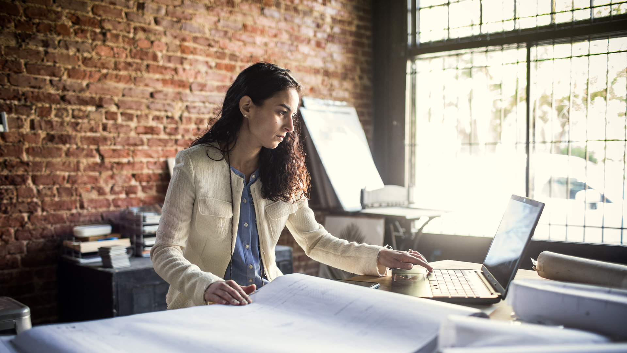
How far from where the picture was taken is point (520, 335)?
23.0 inches

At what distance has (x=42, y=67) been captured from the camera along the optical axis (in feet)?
8.69

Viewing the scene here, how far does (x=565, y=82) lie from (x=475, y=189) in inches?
45.5

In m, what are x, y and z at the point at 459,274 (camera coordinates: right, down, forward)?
(0.47, 0.31, 1.49)

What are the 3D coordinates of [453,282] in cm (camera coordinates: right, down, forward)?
(41, 31, 137)

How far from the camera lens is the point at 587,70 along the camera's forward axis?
374 cm

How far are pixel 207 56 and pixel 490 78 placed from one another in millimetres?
2494

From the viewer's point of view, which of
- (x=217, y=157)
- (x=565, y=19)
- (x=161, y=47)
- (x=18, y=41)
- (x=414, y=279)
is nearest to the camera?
(x=414, y=279)

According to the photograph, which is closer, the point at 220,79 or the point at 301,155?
the point at 301,155

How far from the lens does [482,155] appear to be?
4258 millimetres

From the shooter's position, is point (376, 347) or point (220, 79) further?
point (220, 79)

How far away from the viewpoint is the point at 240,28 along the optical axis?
371cm

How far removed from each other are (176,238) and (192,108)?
2.02m

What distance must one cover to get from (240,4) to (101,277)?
2.34m

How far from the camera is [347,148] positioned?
4.11 meters

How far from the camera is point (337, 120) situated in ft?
13.8

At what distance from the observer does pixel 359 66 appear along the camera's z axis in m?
4.77

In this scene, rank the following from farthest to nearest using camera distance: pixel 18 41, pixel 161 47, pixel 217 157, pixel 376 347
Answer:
pixel 161 47
pixel 18 41
pixel 217 157
pixel 376 347

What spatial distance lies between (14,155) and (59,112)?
0.34 metres

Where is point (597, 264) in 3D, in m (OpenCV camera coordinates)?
(0.76, 0.24, 1.24)

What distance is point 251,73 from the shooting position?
1768 mm

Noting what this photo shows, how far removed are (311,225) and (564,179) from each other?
289 centimetres

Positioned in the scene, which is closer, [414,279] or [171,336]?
[171,336]
